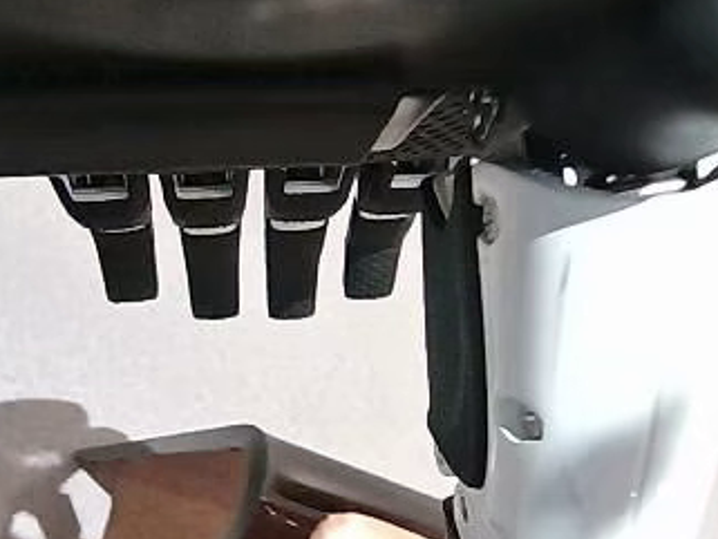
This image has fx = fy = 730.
depth of the spot at 361,352
I need it in cm. A rough figure will do.
68 cm
What depth would a depth sensor at the camera report for the spot at 59,493, in cm? A rough figure will do.
47 cm
For the spot at 77,524 and the spot at 50,224, whose distance to the camera is larger?
the spot at 50,224
distance from camera to the spot at 150,414, in cm? A rough figure will do.
54 cm
please estimate depth for the spot at 86,515
I need it in cm. A rough figure will do.
48 cm
How far is the spot at 90,479 from where the picture was taken, in cm? A rough figure will do.
49 cm
